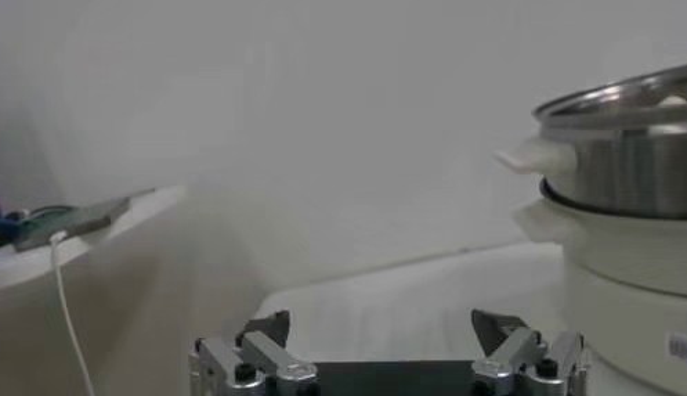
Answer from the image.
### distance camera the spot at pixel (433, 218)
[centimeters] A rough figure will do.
The spot at pixel (433, 218) sits about 71 cm away.

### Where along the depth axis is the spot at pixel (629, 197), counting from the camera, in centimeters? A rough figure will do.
Maybe 30 cm.

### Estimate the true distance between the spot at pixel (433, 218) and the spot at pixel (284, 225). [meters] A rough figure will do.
I get 0.24 m.

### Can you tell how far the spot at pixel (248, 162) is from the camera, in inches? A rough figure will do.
About 29 in from the camera.

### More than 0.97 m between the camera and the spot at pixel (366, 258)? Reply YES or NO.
NO

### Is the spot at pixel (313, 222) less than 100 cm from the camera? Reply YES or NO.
YES

